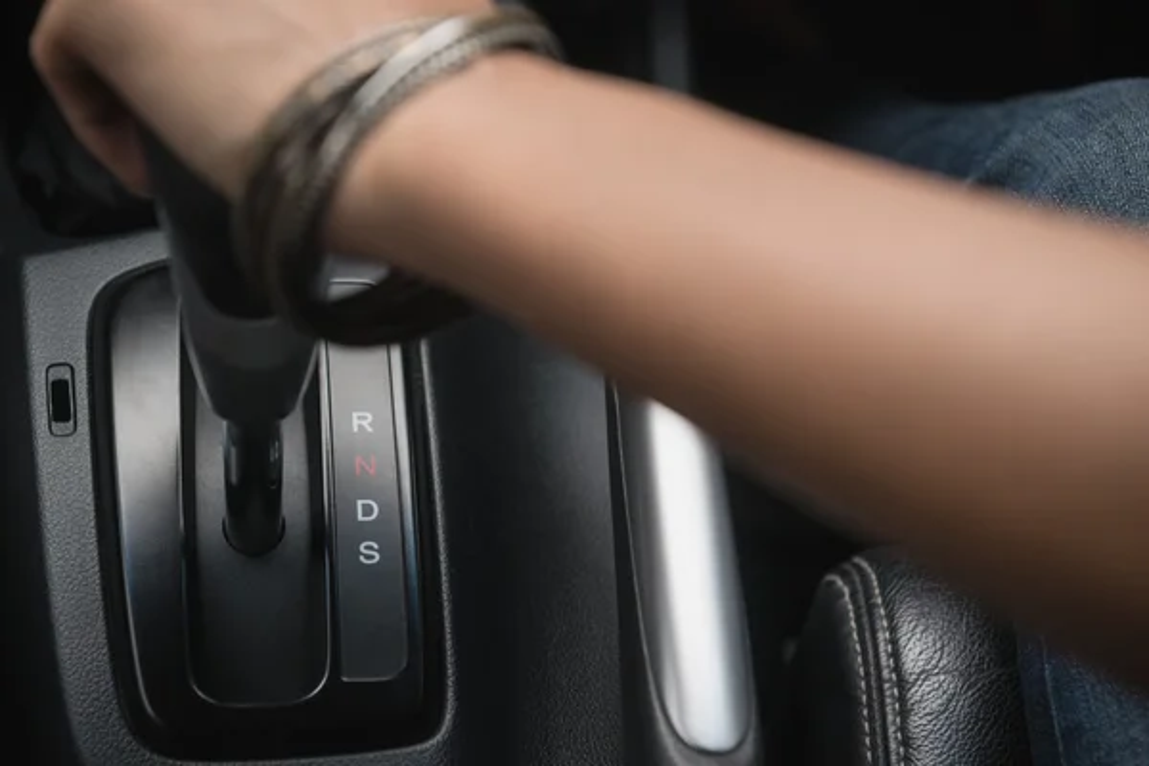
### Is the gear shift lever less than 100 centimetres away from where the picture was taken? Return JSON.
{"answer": true}

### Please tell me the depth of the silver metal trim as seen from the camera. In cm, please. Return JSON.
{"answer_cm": 68.2}

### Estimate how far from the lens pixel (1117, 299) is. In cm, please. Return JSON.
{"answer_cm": 42.6}

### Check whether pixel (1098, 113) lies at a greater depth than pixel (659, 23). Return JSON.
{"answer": false}

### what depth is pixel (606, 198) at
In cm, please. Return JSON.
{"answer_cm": 44.6}

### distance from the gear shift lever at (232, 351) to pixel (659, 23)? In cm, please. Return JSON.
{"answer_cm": 41.1}

